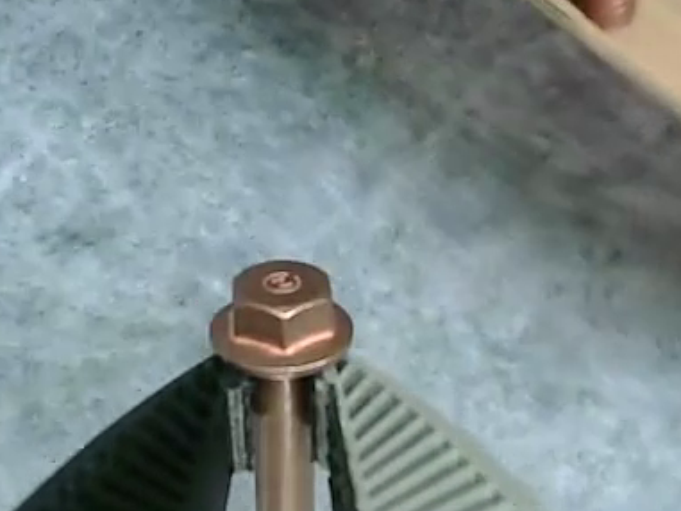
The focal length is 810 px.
Please determine how far apart point (x=70, y=84) and the copper bolt seen at (x=281, y=436) are. (in centimetres)
7.2cm
What's the camera depth reading for point (x=585, y=238) in centimetres?
15.5cm
What's the depth of the copper bolt seen at (x=281, y=436) in this frame in centimetres?
12.3cm
Find the distance between point (x=70, y=84) and the camera. (in centimetres)
14.1cm
